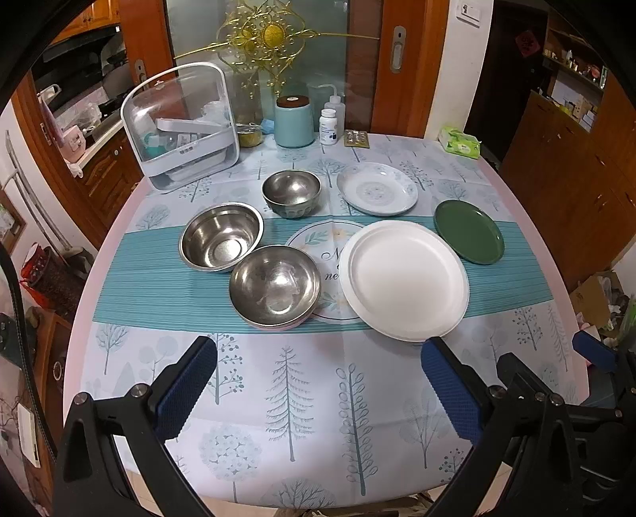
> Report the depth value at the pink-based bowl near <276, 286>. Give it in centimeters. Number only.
35.1
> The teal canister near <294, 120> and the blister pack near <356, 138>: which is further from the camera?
blister pack
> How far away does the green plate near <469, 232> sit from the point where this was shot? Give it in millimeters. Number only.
448
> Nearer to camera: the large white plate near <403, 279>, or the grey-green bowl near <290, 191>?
large white plate
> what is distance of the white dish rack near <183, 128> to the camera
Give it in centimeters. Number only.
42.0
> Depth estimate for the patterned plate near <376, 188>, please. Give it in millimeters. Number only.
510
